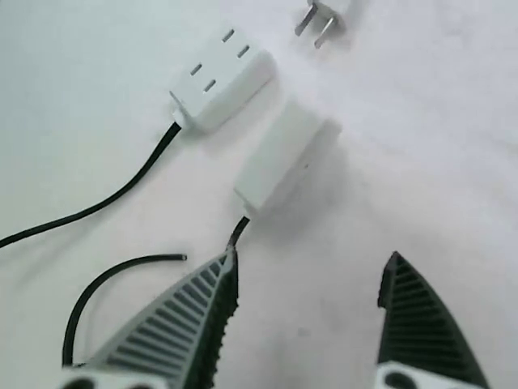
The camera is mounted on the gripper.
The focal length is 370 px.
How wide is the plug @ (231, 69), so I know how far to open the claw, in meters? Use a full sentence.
The real-world width of the plug @ (231, 69) is close to 0.031 meters.
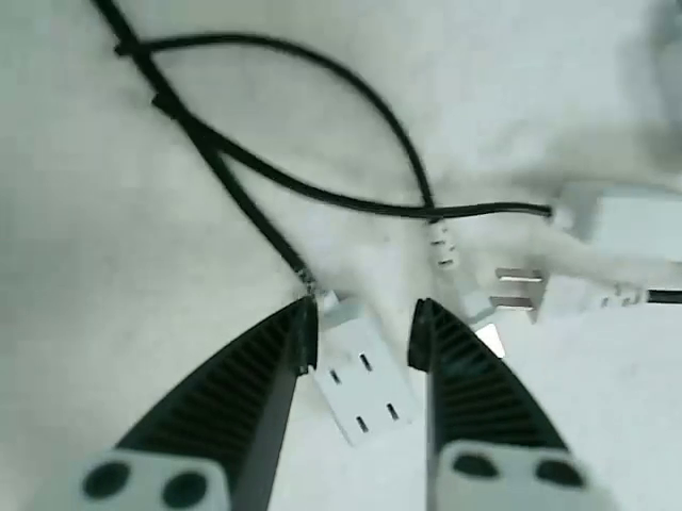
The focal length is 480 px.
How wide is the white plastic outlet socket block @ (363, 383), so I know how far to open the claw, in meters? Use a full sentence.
The real-world width of the white plastic outlet socket block @ (363, 383) is close to 0.027 meters.
